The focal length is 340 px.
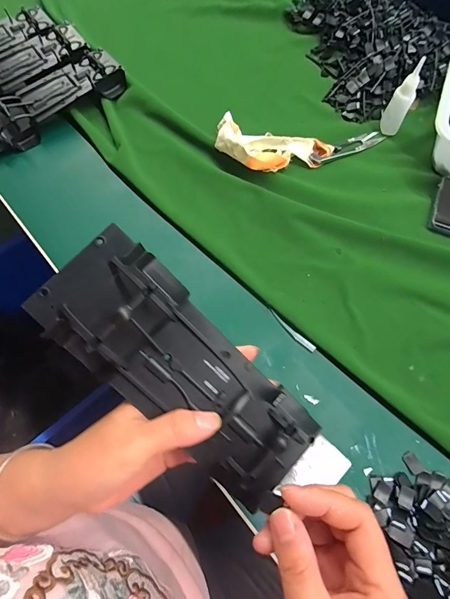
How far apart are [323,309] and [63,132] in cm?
38.8

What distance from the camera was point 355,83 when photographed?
429 mm

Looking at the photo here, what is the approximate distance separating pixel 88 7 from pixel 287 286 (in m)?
0.570

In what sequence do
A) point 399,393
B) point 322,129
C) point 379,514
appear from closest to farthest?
point 379,514 < point 399,393 < point 322,129

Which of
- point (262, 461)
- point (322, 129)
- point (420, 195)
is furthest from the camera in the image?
point (322, 129)

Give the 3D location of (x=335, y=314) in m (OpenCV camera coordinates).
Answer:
(0.109, 0.015, 0.330)

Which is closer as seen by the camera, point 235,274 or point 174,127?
point 235,274

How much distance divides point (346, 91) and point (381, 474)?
0.444 metres

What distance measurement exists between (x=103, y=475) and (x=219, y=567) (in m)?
0.339

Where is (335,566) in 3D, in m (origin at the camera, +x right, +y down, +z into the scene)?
(0.058, 0.141, 0.176)

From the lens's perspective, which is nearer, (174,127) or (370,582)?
(370,582)

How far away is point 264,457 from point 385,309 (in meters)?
0.199

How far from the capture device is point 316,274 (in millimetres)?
347

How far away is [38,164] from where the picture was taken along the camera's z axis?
418mm

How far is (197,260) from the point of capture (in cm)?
36.2

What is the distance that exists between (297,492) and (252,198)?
0.964 ft

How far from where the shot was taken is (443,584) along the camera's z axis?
0.771 ft

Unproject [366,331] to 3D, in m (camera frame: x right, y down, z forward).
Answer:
(0.136, 0.031, 0.323)

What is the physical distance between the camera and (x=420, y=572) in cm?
24.2

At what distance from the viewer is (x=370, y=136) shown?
1.375 ft

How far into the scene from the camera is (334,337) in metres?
0.322

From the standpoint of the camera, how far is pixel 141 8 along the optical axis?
1.758ft

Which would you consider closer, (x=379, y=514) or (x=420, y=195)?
(x=379, y=514)
